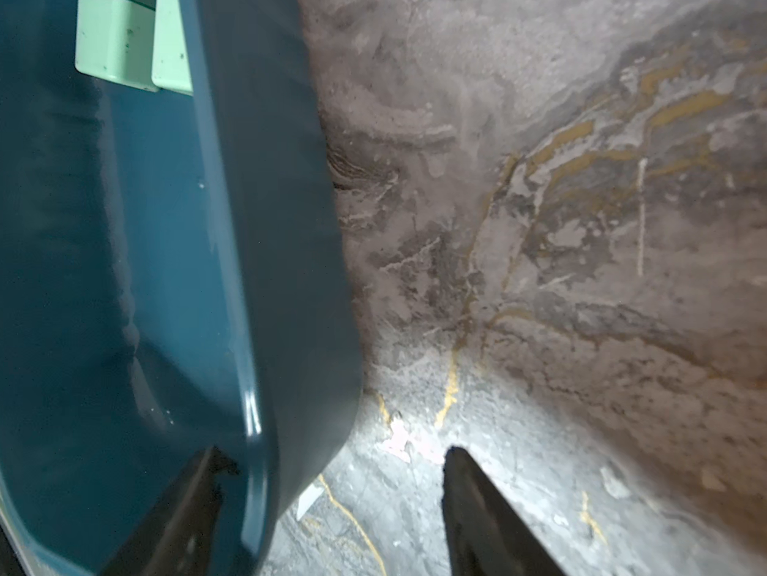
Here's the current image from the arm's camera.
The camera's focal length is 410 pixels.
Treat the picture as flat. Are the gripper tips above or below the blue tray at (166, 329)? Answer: below
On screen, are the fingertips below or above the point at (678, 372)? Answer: below
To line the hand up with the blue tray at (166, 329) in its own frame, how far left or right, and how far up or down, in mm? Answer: left 85mm, down 38mm
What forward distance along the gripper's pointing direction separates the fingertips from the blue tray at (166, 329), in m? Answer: 0.099m
